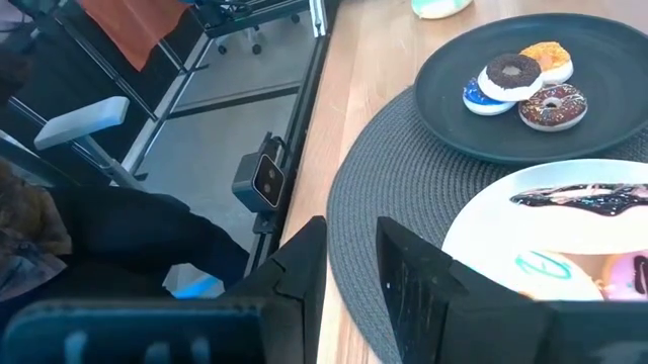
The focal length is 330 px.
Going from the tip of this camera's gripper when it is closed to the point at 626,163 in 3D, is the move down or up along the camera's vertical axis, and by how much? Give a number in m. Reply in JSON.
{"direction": "up", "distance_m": 0.032}

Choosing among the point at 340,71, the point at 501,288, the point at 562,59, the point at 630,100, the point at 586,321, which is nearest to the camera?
the point at 586,321

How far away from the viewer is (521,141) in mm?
280

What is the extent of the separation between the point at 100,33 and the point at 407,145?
2.683m

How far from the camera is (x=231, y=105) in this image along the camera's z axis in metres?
2.216

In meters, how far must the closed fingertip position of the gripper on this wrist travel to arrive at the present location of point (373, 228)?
0.187

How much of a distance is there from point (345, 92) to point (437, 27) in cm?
15.4

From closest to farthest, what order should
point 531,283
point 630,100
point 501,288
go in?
point 501,288 < point 531,283 < point 630,100

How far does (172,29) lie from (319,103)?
10.128 ft

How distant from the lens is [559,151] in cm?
26.0

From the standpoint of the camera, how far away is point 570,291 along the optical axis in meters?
0.185

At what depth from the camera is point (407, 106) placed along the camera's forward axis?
364 millimetres

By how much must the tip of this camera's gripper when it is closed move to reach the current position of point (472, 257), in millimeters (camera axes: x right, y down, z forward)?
(89, 31, 110)

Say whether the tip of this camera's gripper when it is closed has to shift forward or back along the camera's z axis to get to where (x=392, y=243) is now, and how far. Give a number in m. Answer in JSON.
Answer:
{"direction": "back", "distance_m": 0.021}

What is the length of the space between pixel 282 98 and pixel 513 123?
1.855 m

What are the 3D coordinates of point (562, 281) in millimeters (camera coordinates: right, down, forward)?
(138, 57, 189)

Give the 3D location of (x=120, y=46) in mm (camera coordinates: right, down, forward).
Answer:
(-1474, -996, 2363)

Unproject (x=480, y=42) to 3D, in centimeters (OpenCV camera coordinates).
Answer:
(16.8, -15.1, 35.0)

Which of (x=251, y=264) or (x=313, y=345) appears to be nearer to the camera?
(x=313, y=345)

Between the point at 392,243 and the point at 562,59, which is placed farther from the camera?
the point at 562,59

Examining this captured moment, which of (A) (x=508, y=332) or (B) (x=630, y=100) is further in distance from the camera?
(B) (x=630, y=100)

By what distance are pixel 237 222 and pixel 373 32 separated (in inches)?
48.80

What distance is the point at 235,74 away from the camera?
8.137 ft

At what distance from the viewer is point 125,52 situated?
94.17 inches

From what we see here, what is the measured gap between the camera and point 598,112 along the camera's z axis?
0.882 ft

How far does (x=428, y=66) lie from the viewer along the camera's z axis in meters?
0.349

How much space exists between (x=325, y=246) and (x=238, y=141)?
1.933 m
